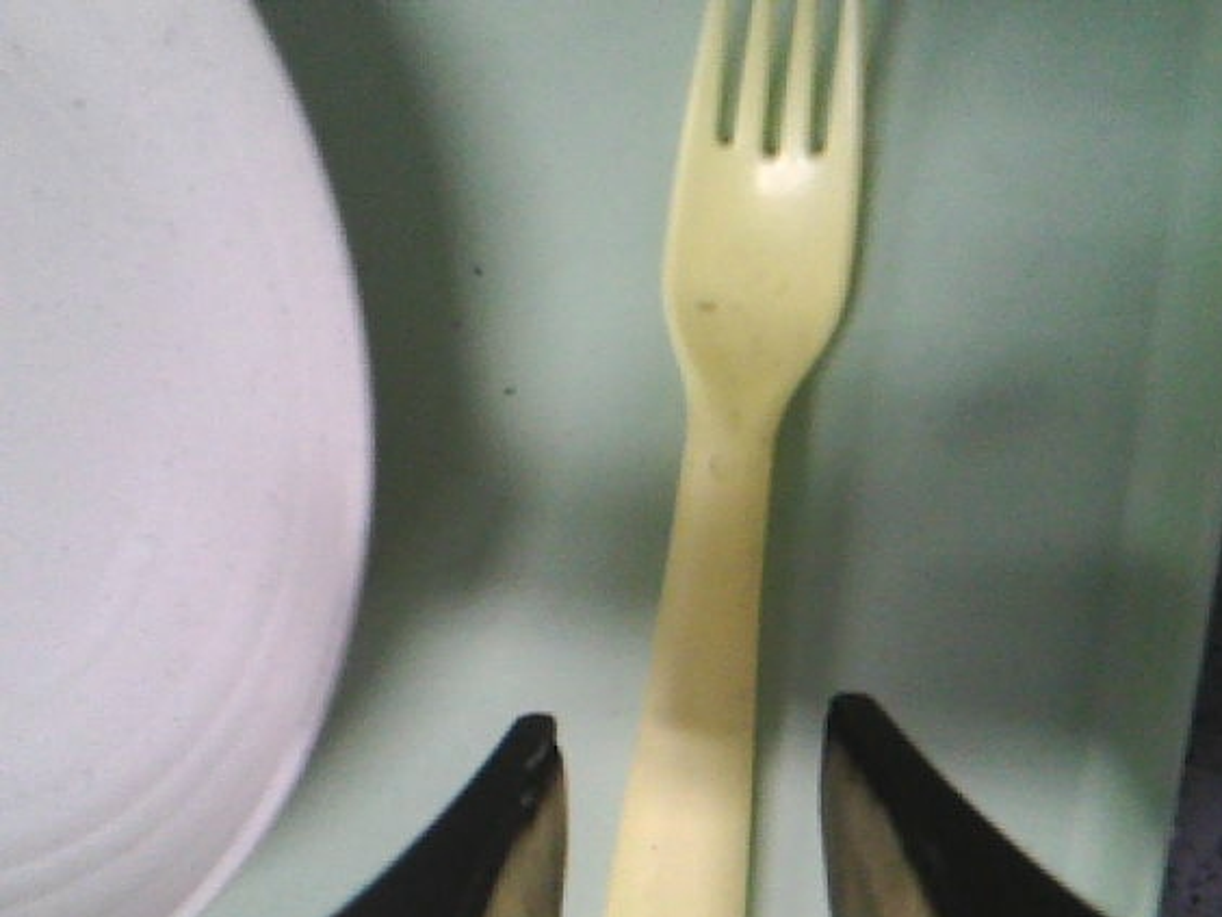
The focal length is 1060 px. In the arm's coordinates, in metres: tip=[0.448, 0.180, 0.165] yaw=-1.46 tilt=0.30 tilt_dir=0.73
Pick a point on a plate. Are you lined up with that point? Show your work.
Plate: at (185, 443)
Spot straight below the gripper: (756, 692)
Error right in the image ≈ -0.081 m
Error up in the image ≈ 0.037 m
Image right, in the arm's axes = (cos(yaw), sin(yaw)) = (cos(-1.46), sin(-1.46)) = (0.111, -0.994)
Image up, in the arm's axes = (-sin(yaw), cos(yaw)) = (0.994, 0.111)
Move = error right · image right + error up · image up = -0.081 · (0.111, -0.994) + 0.037 · (0.994, 0.111) = (0.028, 0.085) m
New position = tip + move = (0.448, 0.180) + (0.028, 0.085) = (0.476, 0.265) m
Distance to move = √(0.028² + 0.085²) = 0.089 m
Lined up (within 0.02 m)? 0.089 ≥ 0.02, so no
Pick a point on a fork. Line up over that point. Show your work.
Fork: at (763, 211)
Spot straight below the gripper: (756, 692)
Error right in the image ≈ 0.002 m
Error up in the image ≈ 0.066 m
Image right, in the arm's axes = (cos(yaw), sin(yaw)) = (cos(-1.46), sin(-1.46)) = (0.111, -0.994)
Image up, in the arm's axes = (-sin(yaw), cos(yaw)) = (0.994, 0.111)
Move = error right · image right + error up · image up = 0.002 · (0.111, -0.994) + 0.066 · (0.994, 0.111) = (0.066, 0.005) m
New position = tip + move = (0.448, 0.180) + (0.066, 0.005) = (0.514, 0.185) m
Distance to move = √(0.066² + 0.005²) = 0.066 m
Lined up before moving (within 0.02 m)? 0.066 ≥ 0.02, so no
